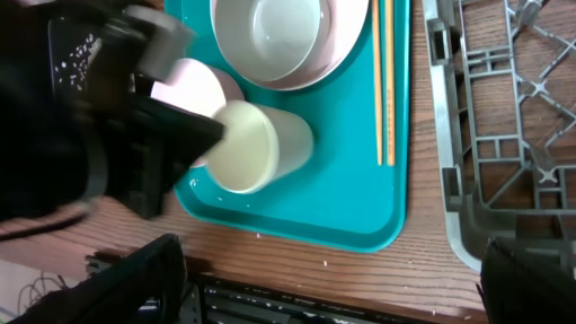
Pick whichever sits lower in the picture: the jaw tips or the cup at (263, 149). In the picture, the jaw tips appear lower than the cup at (263, 149).
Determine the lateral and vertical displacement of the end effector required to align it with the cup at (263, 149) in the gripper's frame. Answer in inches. Move 2.3 inches to the left and 3.0 inches down.
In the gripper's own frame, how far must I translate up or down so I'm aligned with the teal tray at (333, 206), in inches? It's 6.7 inches down in the gripper's frame.
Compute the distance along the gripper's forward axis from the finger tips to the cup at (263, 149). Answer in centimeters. I'd say 19.3 centimeters.
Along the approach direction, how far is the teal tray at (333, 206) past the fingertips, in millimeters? 241 millimeters ahead.
